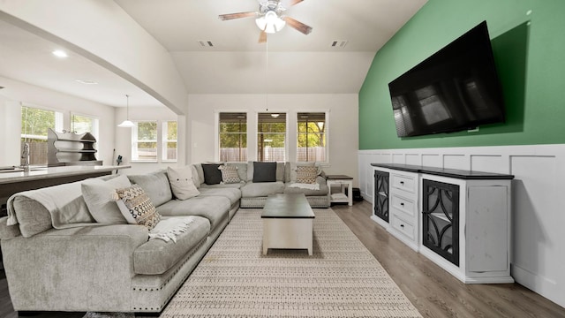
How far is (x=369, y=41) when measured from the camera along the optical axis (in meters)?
4.64

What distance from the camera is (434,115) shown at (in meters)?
2.91

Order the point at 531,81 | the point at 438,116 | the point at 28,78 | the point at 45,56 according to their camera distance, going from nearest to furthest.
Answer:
1. the point at 531,81
2. the point at 438,116
3. the point at 45,56
4. the point at 28,78

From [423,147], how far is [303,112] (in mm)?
3593

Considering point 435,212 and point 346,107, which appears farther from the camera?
point 346,107

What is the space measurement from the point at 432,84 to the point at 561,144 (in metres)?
1.41

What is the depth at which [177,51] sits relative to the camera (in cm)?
513

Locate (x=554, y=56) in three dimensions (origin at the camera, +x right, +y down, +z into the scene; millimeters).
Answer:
(2064, -779, 1748)

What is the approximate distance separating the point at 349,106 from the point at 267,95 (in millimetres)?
2259

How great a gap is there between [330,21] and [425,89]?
1982 millimetres

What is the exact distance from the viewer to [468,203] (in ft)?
6.53

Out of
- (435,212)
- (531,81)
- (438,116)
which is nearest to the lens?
(531,81)

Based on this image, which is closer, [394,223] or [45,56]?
[394,223]

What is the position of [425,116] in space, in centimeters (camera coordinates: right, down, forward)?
(192, -57, 309)

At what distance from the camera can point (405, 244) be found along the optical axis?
284 centimetres

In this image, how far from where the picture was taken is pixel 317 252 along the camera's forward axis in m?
2.63

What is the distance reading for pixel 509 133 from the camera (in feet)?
6.84

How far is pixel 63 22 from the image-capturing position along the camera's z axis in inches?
102

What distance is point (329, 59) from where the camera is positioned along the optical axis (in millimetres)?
5332

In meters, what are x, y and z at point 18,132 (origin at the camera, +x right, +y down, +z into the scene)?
(-6.13, -0.63, 5.37)

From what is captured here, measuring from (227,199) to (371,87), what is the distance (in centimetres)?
415

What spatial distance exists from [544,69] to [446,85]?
809 millimetres

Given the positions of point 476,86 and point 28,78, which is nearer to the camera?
point 476,86
